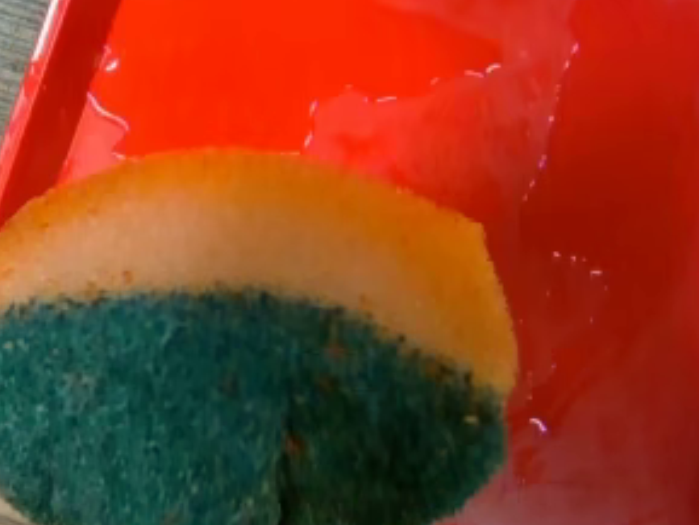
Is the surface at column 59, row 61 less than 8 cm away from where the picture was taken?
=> nope
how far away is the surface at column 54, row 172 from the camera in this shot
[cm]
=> The depth is 18.6 cm.
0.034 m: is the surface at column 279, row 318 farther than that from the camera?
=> yep
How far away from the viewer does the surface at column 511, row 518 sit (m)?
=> Approximately 0.233 m.
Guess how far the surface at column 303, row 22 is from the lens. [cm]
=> It's 19.2 cm away.
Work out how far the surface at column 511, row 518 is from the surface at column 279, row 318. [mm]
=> About 186 mm.
